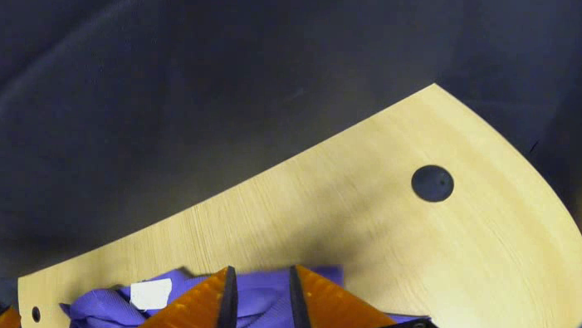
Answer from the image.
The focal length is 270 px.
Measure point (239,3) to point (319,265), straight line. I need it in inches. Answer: about 11.3 inches
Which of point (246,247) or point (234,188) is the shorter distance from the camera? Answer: point (246,247)
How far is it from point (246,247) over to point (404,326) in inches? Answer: about 10.4 inches
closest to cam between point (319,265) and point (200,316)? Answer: point (200,316)
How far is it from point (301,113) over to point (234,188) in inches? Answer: about 6.5 inches
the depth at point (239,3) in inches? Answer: about 5.4 inches
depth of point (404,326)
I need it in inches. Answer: about 2.8 inches
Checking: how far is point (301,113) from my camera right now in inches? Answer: about 11.1 inches
